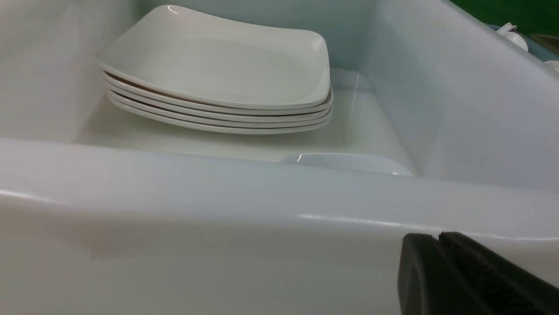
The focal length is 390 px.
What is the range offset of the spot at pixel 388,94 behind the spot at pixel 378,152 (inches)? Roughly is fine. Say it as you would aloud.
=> three inches
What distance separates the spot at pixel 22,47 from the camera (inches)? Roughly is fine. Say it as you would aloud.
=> eleven inches
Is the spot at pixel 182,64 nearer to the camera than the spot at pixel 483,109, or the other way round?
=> the spot at pixel 483,109
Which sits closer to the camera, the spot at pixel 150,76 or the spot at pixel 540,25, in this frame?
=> the spot at pixel 150,76
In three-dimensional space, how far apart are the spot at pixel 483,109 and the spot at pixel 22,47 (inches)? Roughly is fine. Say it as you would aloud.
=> fourteen inches
